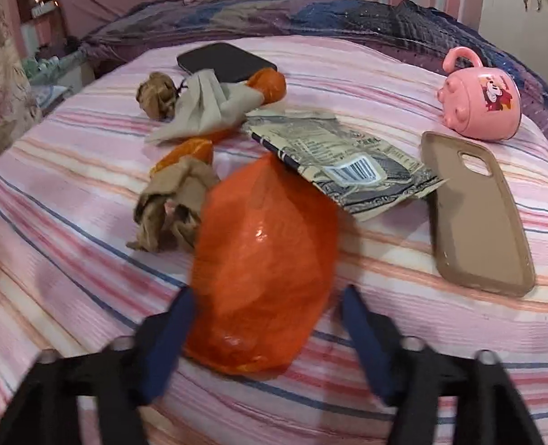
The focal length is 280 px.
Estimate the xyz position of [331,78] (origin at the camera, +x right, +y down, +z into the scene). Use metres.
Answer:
(0.067, -0.163, 0.281)

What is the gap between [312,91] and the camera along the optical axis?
0.865 feet

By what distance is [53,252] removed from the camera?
0.449 ft

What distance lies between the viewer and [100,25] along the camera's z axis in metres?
1.05

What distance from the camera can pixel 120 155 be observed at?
0.665 ft

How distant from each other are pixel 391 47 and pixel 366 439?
0.84 meters

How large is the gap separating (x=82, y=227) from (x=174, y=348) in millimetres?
121

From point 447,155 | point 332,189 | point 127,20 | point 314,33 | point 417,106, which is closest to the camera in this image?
point 332,189

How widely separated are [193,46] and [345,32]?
1.603ft

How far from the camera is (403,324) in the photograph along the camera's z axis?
4.41 inches

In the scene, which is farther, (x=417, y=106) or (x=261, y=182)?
(x=417, y=106)

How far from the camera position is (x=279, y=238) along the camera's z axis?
0.366ft

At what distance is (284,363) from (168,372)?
0.156 feet

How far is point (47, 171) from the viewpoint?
19.3 cm

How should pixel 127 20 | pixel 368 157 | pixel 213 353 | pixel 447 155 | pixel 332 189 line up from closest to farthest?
pixel 213 353 → pixel 332 189 → pixel 368 157 → pixel 447 155 → pixel 127 20

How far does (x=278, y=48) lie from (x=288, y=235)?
33.7cm

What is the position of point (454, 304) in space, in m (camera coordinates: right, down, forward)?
(0.092, 0.042, 0.116)

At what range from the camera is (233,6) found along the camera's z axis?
0.84 metres

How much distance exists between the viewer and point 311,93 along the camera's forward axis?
0.26 m

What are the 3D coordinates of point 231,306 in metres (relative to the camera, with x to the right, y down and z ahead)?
(-0.016, 0.032, 0.102)

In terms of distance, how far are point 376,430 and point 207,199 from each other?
4.93 inches

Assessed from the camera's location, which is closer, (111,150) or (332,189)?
(332,189)
